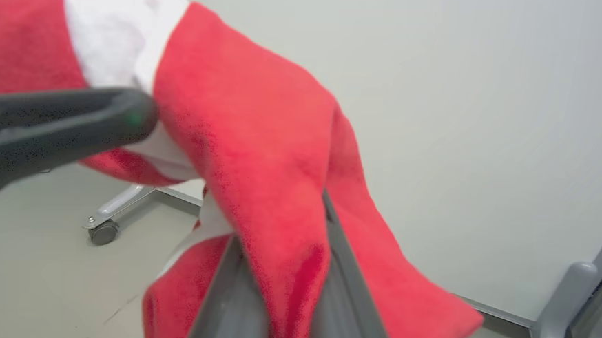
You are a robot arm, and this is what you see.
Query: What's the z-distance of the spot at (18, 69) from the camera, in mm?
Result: 75mm
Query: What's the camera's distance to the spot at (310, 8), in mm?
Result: 552mm
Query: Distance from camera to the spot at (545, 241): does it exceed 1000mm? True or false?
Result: false
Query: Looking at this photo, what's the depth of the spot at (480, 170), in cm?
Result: 56.3cm
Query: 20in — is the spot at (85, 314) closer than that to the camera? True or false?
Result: false
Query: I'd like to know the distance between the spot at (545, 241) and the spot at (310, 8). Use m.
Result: 0.557m
